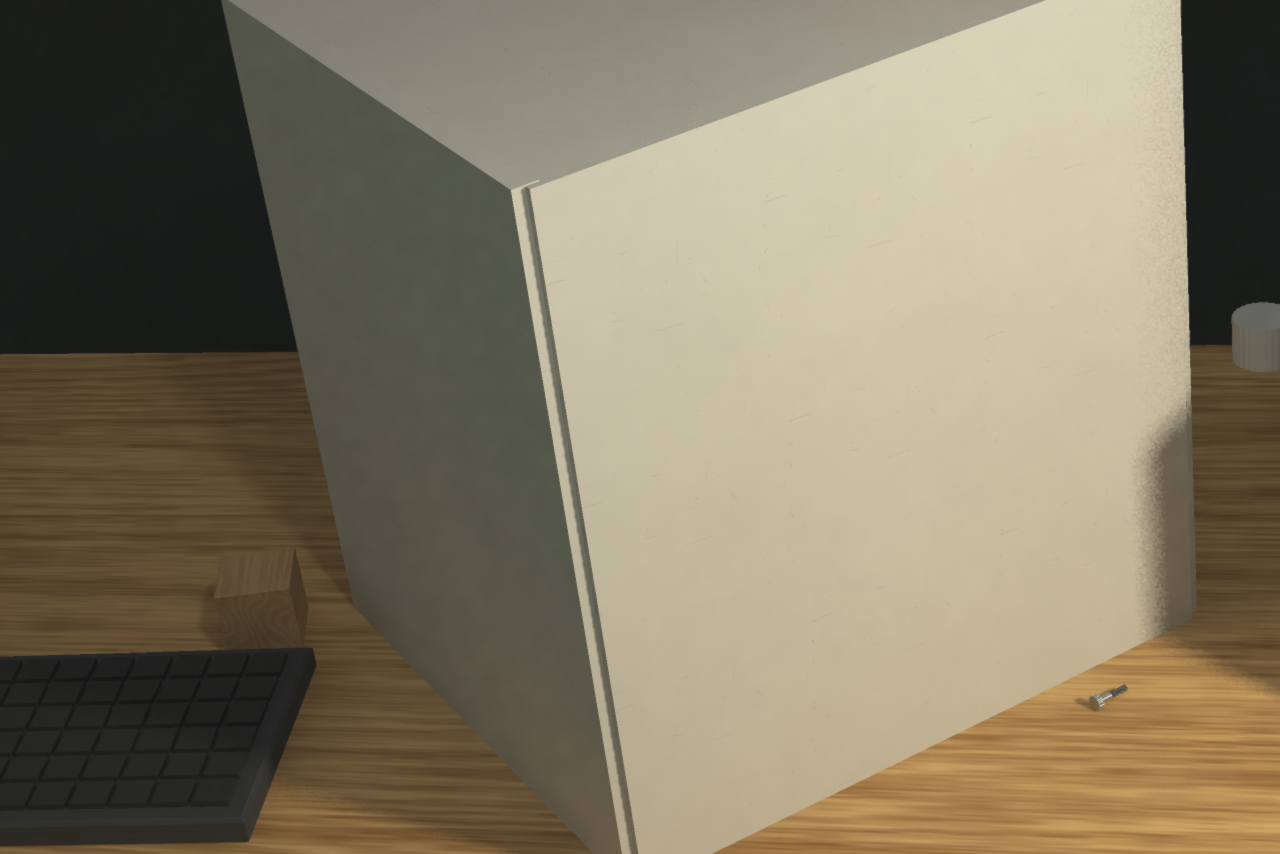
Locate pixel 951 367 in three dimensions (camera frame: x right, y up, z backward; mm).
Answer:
(127, 24, -1099)

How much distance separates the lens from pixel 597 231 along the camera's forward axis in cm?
98.3

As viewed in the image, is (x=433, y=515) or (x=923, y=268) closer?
(x=923, y=268)

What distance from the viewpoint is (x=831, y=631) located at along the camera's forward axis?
1.12 metres

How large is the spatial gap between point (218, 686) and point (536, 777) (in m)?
0.17

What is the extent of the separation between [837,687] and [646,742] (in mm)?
93

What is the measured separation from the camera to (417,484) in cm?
117.5

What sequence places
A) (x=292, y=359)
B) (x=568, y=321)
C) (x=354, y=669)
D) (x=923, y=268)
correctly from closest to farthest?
(x=568, y=321), (x=923, y=268), (x=354, y=669), (x=292, y=359)

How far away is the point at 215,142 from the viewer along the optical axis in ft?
5.97

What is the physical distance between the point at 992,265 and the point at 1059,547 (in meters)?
0.15

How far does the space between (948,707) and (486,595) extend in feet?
0.68

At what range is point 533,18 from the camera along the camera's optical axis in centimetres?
110.1

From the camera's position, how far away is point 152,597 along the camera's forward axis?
1365 mm

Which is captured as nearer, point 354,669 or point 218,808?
point 218,808

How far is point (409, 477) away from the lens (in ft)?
3.88

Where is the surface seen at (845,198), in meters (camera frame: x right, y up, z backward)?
(0.079, 0.088, -1.037)

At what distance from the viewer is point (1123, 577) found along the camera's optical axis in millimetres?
1202
